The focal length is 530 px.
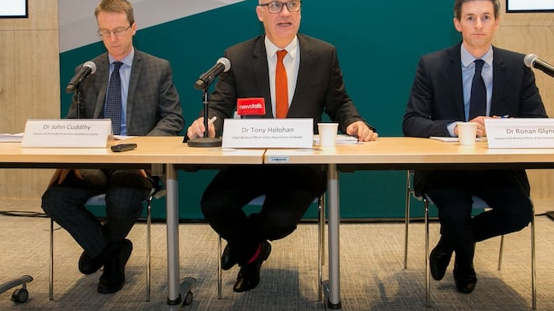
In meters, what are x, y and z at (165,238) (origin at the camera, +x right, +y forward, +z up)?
(-0.76, 3.59, -0.56)

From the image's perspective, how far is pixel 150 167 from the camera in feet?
6.18

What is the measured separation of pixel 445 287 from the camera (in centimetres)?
258

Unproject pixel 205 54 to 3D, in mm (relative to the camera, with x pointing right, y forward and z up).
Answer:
(-540, 3976, 767)

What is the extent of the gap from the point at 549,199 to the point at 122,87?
11.5ft

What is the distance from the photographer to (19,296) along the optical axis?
2394 millimetres

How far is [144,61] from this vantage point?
289 cm

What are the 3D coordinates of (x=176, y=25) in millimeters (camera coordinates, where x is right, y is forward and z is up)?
(-763, 3985, 991)

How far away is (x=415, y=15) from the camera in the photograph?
3894 mm

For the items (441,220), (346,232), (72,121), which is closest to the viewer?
(72,121)

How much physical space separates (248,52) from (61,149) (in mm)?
1095

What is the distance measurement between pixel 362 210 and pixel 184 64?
1.76 meters

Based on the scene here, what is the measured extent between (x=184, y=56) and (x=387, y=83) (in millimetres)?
1552

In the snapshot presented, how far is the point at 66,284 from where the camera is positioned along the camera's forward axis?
8.76 feet

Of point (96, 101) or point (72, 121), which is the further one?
point (96, 101)

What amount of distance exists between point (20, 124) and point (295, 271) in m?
2.81

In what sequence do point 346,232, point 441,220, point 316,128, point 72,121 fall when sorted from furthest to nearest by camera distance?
1. point 346,232
2. point 316,128
3. point 441,220
4. point 72,121

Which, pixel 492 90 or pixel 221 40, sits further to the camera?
pixel 221 40

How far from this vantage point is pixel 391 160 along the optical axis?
1.63m

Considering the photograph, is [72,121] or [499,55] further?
[499,55]

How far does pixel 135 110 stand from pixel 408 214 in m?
1.56

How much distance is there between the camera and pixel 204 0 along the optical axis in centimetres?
397

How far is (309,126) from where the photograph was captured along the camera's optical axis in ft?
5.89
